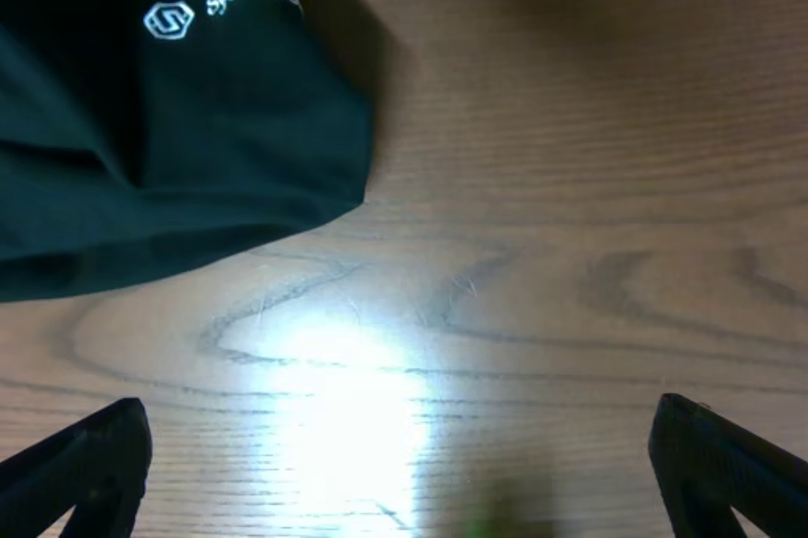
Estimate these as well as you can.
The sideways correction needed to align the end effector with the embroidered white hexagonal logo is 109 millimetres to the left.
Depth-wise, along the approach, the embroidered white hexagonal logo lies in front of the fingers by 191 millimetres.
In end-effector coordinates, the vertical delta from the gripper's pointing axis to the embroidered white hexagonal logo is 72 millimetres up.
